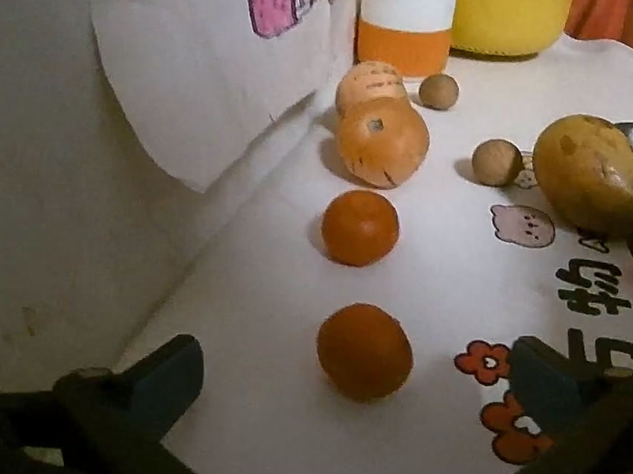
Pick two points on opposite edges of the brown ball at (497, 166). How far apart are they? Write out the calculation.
Actual span ~ 2.5 cm
Endpoints: (494, 139), (500, 185)
Span in pixels = sqrt((500 - 494)**2 + (185 - 139)**2) = 46 px
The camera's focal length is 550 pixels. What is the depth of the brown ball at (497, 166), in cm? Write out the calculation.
Depth = focal length * actual span / span in pixels = 550 * 2.5 / 46 = 29.9 cm
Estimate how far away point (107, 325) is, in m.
0.17
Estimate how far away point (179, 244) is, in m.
0.21
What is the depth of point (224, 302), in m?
0.20
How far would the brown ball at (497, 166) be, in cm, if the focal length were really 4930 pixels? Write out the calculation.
Depth = focal length * actual span / span in pixels = 4930 * 2.5 / 46 = 267.9 cm
